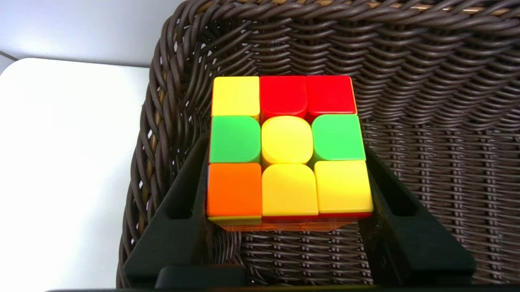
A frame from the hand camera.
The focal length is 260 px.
* **width across the puzzle cube near 286,148 (m):** 0.02
* **the puzzle cube near 286,148 depth (m):** 0.10
